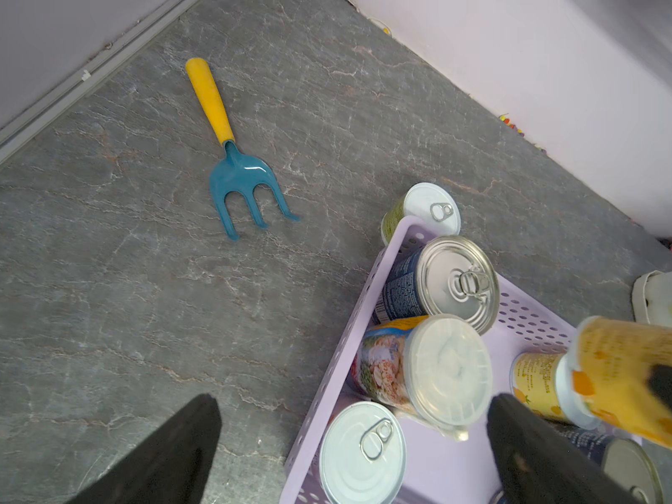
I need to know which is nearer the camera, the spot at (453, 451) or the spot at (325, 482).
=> The spot at (325, 482)
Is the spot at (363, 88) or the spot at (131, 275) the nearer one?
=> The spot at (131, 275)
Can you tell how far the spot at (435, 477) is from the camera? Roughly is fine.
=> Approximately 30 cm
